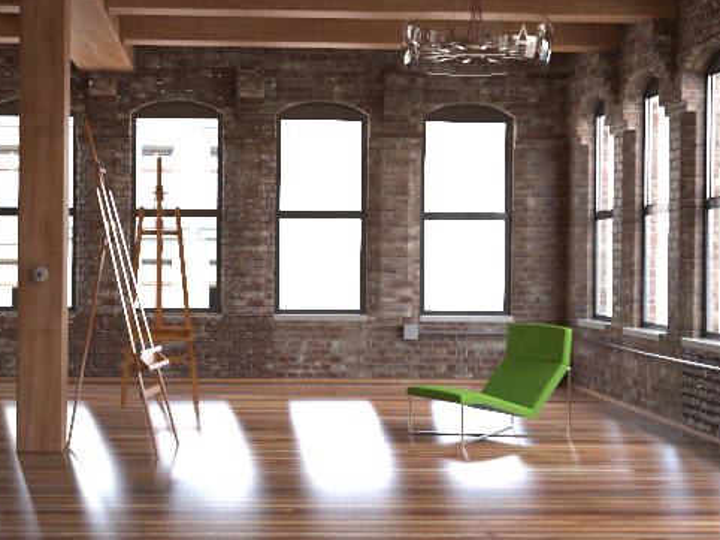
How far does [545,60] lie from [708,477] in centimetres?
268

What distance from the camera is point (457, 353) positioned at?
1354cm

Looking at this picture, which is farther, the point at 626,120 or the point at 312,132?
the point at 312,132

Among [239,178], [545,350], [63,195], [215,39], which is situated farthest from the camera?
[239,178]

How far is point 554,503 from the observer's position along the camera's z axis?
696 centimetres

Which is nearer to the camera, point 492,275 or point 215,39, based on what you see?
point 215,39

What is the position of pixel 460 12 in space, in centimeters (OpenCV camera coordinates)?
(51, -132, 685)

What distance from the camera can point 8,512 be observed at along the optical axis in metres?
6.40

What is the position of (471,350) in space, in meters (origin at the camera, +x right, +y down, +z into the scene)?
(1.12, 0.82, 13.55)

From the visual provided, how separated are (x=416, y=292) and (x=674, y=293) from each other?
3666 millimetres

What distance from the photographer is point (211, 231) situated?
13.4m

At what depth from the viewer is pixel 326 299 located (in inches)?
534

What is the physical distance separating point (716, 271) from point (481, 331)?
153 inches

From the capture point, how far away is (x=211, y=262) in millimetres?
13430

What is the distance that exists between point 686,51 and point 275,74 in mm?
4626

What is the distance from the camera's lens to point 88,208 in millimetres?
13145

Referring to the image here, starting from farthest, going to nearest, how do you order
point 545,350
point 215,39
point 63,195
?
1. point 215,39
2. point 545,350
3. point 63,195

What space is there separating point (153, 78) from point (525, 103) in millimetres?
3766

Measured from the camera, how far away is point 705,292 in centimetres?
1015

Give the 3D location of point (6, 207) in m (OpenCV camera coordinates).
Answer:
(-3.58, -0.64, 13.23)

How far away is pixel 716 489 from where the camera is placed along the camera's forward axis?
748 cm

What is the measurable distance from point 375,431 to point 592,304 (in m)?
4.16

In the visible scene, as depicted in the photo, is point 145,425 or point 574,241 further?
point 574,241
